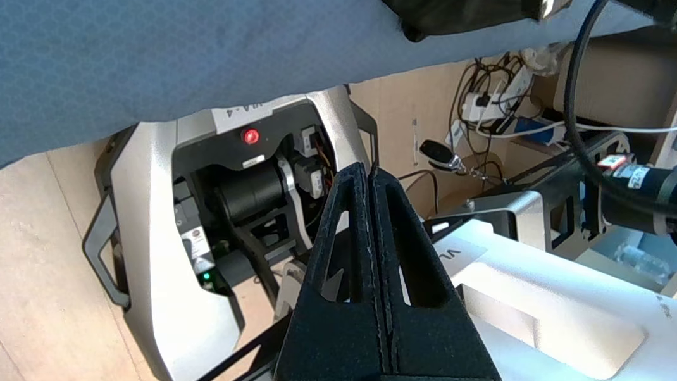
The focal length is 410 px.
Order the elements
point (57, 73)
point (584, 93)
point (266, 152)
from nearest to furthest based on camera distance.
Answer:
point (57, 73)
point (266, 152)
point (584, 93)

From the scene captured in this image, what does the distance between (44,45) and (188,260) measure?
1.676ft

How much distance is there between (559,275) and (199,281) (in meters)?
0.604

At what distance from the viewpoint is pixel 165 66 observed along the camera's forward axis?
0.271 metres

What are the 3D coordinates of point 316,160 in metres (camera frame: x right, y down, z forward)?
(-0.045, -0.062, 0.862)

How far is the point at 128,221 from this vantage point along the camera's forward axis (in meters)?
0.613

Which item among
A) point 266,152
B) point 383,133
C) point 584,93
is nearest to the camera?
point 266,152

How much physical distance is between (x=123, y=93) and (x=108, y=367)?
3.122ft

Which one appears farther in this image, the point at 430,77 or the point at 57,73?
the point at 430,77

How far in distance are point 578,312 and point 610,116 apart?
4.287 ft

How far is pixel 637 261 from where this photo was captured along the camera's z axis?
1.424 m

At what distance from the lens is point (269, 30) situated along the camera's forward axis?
0.986ft

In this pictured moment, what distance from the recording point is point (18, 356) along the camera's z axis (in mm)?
828

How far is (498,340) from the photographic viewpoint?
0.299 metres

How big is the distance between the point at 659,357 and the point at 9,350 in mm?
1046

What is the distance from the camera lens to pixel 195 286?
0.716m

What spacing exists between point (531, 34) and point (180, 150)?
0.504 m

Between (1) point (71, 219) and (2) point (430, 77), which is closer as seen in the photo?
(1) point (71, 219)

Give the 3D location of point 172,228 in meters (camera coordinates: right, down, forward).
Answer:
(-0.260, 0.059, 0.646)

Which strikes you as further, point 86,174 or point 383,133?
point 383,133

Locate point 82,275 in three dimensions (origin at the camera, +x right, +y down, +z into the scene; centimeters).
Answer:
(-53.0, 17.7, 84.6)

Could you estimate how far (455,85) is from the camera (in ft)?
4.239

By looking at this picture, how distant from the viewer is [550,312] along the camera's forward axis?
34.2 cm
